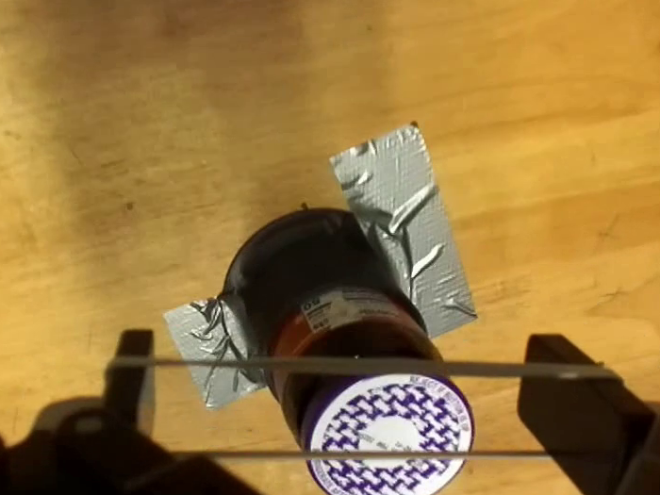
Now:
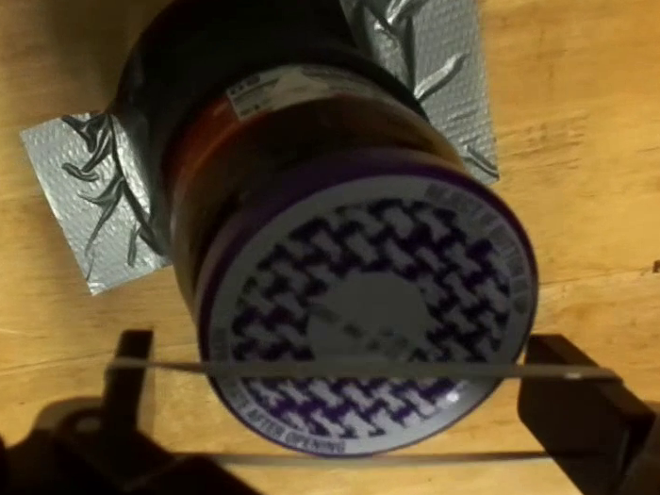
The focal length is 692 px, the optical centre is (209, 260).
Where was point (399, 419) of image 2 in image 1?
[411, 488]
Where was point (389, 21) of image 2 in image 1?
[392, 231]
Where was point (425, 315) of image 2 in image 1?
[417, 435]
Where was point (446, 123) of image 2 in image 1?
[436, 285]
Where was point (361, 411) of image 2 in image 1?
[390, 485]
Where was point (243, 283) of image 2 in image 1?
[326, 426]
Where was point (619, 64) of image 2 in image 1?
[547, 241]
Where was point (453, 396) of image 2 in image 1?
[438, 475]
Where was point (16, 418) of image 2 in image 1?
out of view
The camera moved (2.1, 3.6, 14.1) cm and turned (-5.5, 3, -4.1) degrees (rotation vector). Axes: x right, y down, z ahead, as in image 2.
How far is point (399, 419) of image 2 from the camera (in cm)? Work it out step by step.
In image 1: (411, 488)
Lens distortion: small
With the camera's turn undone = (411, 488) rotated by (5.5, -3, 4.1) degrees = (354, 426)
Parallax in x = 354 - 399 = -45 px
Pixels from centre = 354 - 209 = 145 px
Depth = (focal length * move right - pixels from centre * move ahead) / parallax = (692 * 2.1 - 145 * 14.1) / (-45) = (1453.2 - 2044.5) / (-45) = -591.3 / (-45) = 13.1 cm
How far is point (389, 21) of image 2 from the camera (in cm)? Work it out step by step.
In image 1: (392, 231)
Lens distortion: small
With the camera's turn undone = (392, 231) rotated by (5.5, -3, 4.1) degrees = (359, 177)
Parallax in y = 177 - 21 = 156 px
Pixels from centre = 177 - 260 = -83 px
Depth = (focal length * move down - pixels from centre * move ahead) / parallax = (692 * 3.6 - (-83) * 14.1) / 156 = (2491.2 - (-1170.3)) / 156 = 3661.5 / 156 = 23.5 cm
